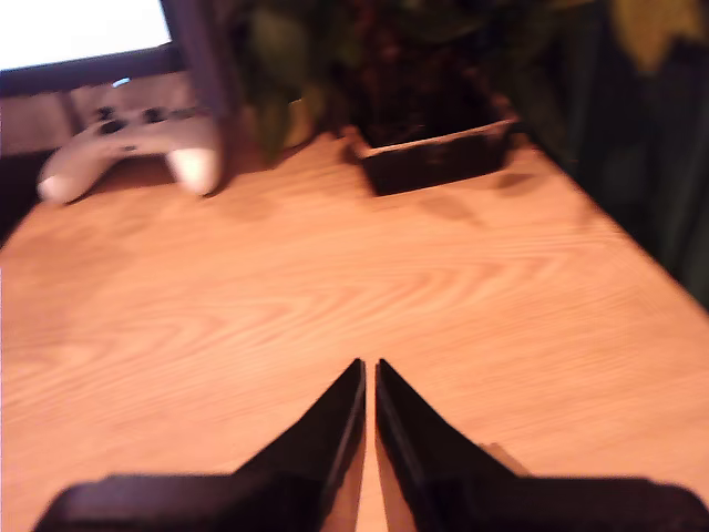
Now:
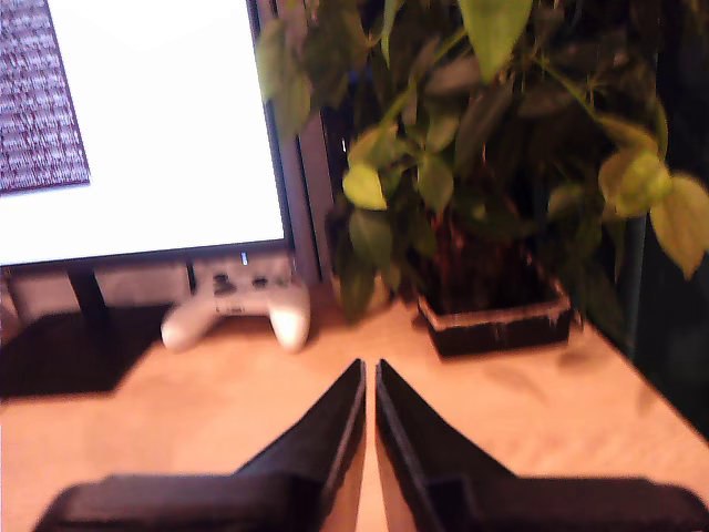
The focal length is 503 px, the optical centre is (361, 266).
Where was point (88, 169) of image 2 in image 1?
out of view
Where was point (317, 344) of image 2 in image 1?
[231, 184]
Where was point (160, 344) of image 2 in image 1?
[41, 197]
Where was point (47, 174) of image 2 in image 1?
out of view
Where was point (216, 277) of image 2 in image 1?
[100, 111]
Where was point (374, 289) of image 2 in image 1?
[293, 117]
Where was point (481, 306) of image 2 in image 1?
[416, 131]
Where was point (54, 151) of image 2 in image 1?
out of view
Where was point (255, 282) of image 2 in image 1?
[150, 115]
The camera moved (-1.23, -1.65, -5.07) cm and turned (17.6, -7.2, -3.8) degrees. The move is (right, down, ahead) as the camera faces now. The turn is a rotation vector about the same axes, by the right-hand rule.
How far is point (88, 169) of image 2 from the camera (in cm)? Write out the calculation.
Match in image 1: out of view, so can't triangulate
Depth ~ 42.4 cm
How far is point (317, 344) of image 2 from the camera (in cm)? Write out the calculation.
Match in image 1: (231, 184)
Lens distortion: small
Without the rotation = (231, 184) rotated by (-17.6, 7.2, 3.8) degrees = (298, 334)
Shift in x = 298 - 317 = -19 px
Pixels from centre = 298 - 361 = -63 px
Depth = (focal length * move right - pixels from centre * move ahead) / shift = (503 * (-1.23) - (-63) * (-5.07)) / (-19) = (-618.69 - 319.41) / (-19) = -938.1 / (-19) = 49.4 cm
